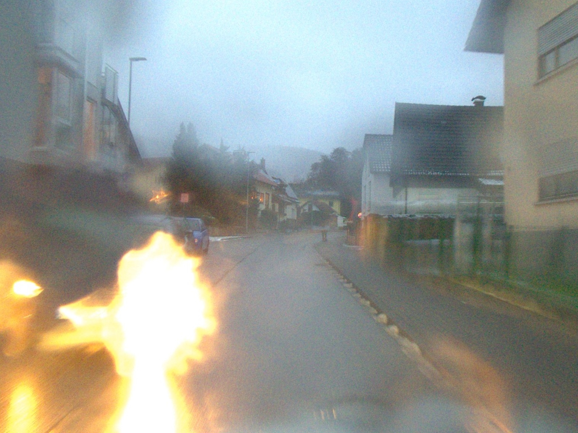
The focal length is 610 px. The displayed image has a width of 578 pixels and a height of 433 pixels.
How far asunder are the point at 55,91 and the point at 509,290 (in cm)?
1443

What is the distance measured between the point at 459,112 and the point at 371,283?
31.0m

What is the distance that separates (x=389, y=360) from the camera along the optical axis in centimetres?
653

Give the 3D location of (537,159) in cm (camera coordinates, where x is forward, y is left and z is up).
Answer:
(1472, -607, 133)

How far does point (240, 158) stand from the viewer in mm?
66380

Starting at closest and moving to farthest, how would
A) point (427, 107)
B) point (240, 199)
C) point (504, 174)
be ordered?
point (504, 174) < point (427, 107) < point (240, 199)

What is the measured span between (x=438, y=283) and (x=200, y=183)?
136 ft

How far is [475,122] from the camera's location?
1597 inches

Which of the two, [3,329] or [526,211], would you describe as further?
[526,211]

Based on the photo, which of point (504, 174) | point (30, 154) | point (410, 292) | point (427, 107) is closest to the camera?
point (410, 292)

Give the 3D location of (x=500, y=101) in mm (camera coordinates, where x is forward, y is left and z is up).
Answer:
(16203, -5669, 2957)

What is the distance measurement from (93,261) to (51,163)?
12.6 m

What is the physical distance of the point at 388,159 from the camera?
48954mm

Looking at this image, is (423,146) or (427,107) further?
(427,107)

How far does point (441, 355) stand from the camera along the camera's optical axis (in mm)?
6451

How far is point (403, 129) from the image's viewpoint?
40.5 meters

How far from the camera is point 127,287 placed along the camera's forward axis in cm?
700

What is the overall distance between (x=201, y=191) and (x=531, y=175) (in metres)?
39.2

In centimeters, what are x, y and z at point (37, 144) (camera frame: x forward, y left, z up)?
(1858, 749, 206)

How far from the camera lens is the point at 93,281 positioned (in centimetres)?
692

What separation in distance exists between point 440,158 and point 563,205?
25.3m

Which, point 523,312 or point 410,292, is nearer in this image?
point 523,312

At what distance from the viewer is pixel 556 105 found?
13.7 meters
